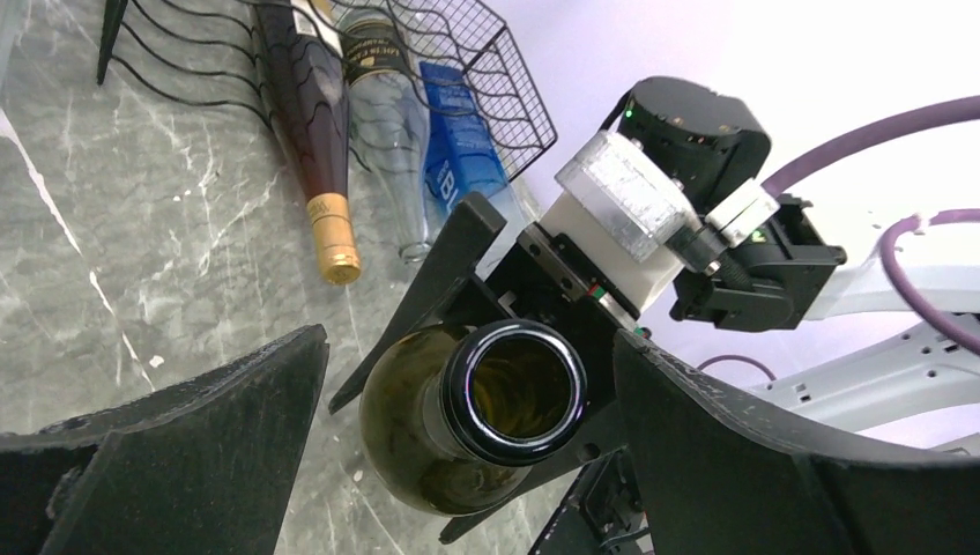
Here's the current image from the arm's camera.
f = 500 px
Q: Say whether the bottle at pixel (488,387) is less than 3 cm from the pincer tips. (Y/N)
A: N
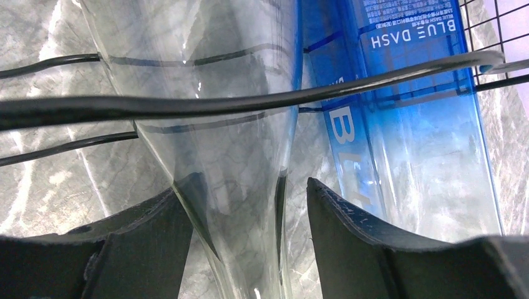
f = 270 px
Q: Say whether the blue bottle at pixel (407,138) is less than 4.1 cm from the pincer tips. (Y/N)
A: N
